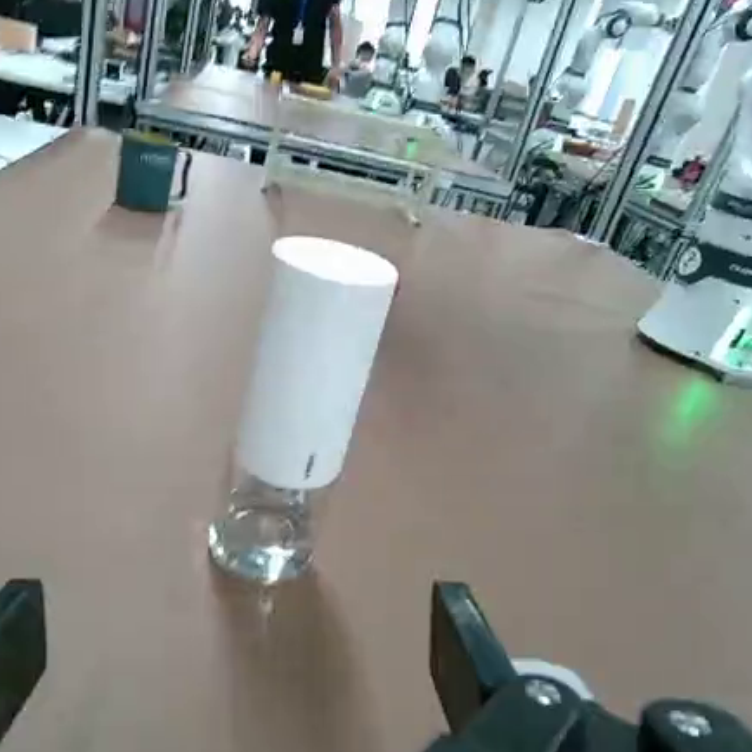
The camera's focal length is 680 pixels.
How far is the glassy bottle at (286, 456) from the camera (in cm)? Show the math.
Physical size ≈ 18.6 cm
Edges: (256, 579), (340, 243)
Size in the image = √((340 − 256)² + (579 − 243)²) = 346 px
Depth = focal length × physical size / size in the image = 680 × 18.6 / 346 = 36.6 cm
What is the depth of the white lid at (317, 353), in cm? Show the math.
Physical size ≈ 12.4 cm
Edges: (293, 488), (338, 243)
Size in the image = √((338 − 293)² + (488 − 243)²) = 249 px
Depth = focal length × physical size / size in the image = 680 × 12.4 / 249 = 33.9 cm
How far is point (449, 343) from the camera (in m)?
0.758
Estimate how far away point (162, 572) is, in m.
0.365
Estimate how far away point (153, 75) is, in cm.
220.9
